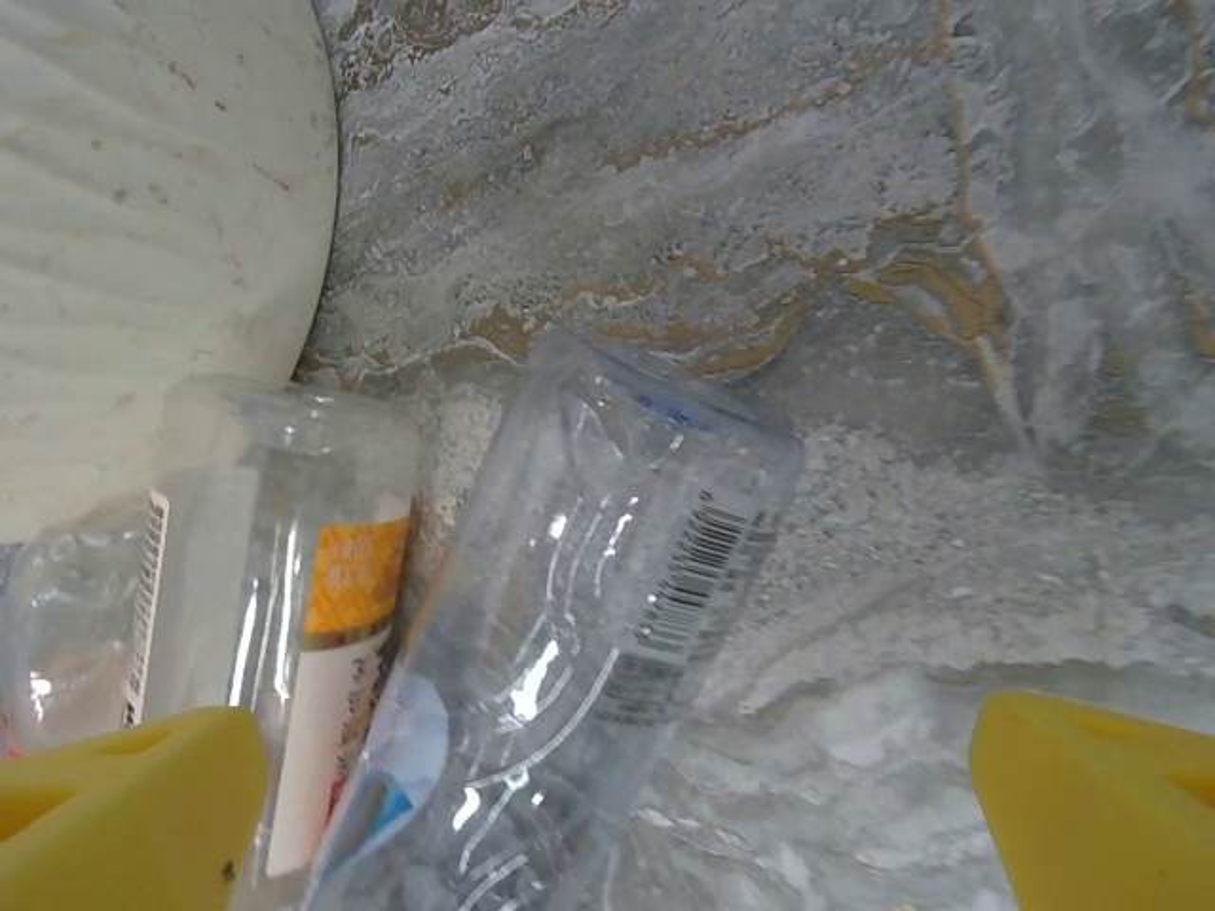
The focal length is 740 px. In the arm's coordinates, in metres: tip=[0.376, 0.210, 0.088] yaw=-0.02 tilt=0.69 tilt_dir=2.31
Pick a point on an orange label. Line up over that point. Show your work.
Orange label: pixel (361, 558)
Going straight down, the gripper lands at: (784, 633)
Gap right in the image ≈ -0.083 m
Gap up in the image ≈ 0.016 m
Image right, in the arm's axes = (cos(yaw), sin(yaw)) = (cos(-0.02), sin(-0.02)) = (1.000, -0.020)
Image up, in the arm's axes = (-sin(yaw), cos(yaw)) = (0.020, 1.000)
Move = gap right * image right + gap up * image up = -0.083 * (1.000, -0.020) + 0.016 * (0.020, 1.000) = (-0.083, 0.018) m
Target = tip + move = (0.376, 0.210) + (-0.083, 0.018) = (0.293, 0.228) m
Length of the move = sqrt((-0.083)^2 + 0.018^2) = 0.085 m
Already lined up (within 0.02 m)? 0.085 >= 0.02, so no
